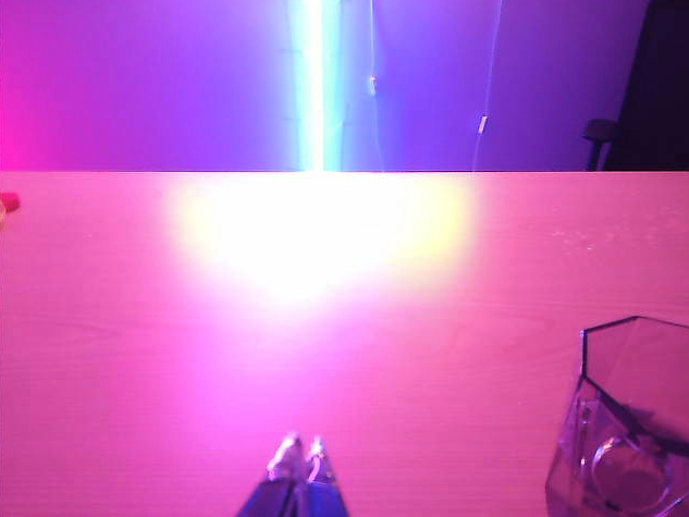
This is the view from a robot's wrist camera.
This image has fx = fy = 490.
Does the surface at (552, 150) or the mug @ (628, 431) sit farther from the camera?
the surface at (552, 150)
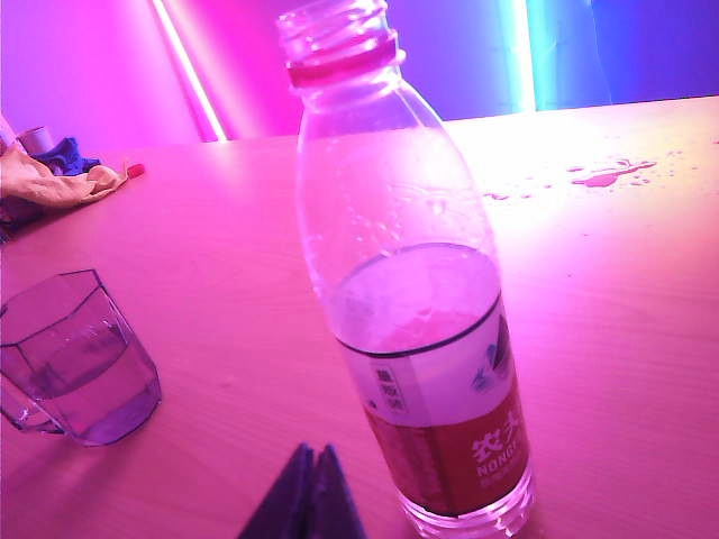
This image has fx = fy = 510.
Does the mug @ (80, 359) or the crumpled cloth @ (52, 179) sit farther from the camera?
the crumpled cloth
